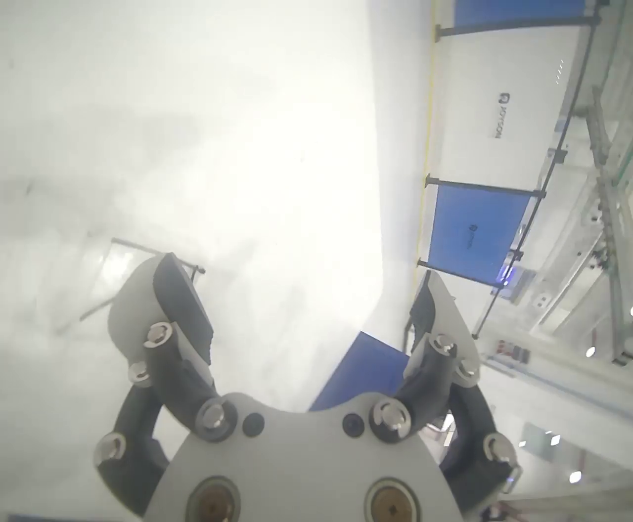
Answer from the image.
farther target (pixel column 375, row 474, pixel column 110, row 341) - pixel column 110, row 341
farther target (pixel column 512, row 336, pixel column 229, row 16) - pixel column 512, row 336
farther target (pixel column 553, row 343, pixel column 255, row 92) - pixel column 553, row 343
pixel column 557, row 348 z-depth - 3624 mm
